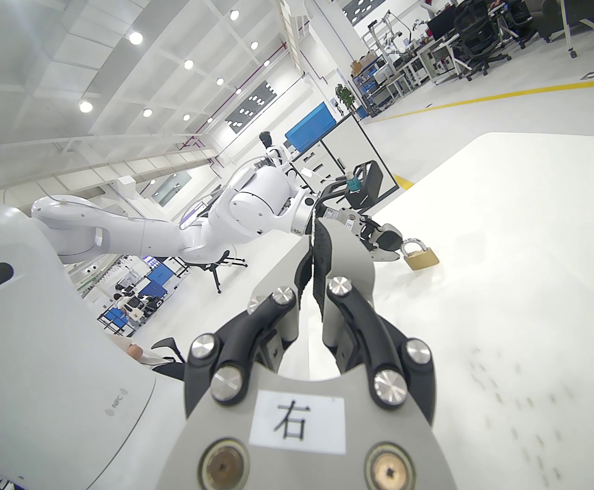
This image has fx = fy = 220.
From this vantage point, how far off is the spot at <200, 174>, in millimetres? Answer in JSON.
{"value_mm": 5806}
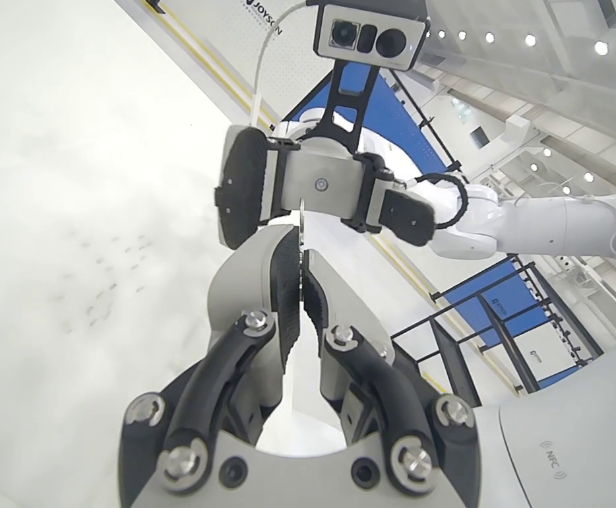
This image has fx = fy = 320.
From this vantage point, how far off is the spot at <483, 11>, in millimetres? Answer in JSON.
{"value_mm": 5994}
